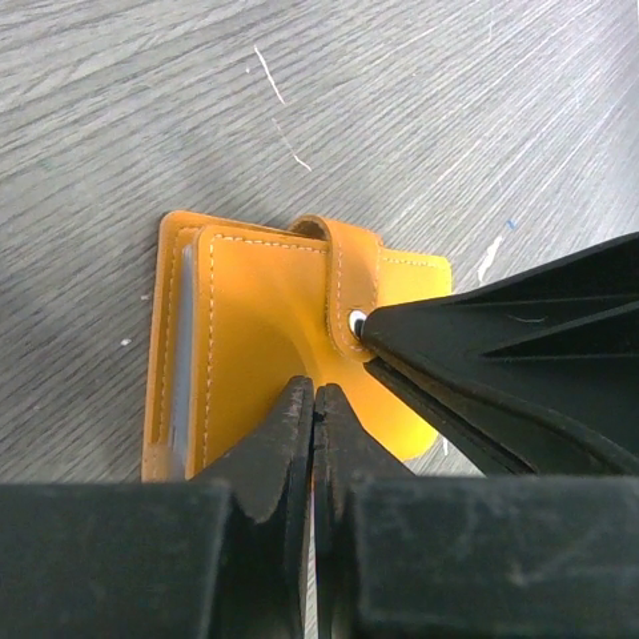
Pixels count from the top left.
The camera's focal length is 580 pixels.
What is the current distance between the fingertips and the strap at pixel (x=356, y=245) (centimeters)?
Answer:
approx 4.2 cm
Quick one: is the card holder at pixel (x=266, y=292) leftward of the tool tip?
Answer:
Yes
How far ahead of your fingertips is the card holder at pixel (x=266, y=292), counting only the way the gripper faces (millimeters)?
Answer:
Roughly 13 mm.
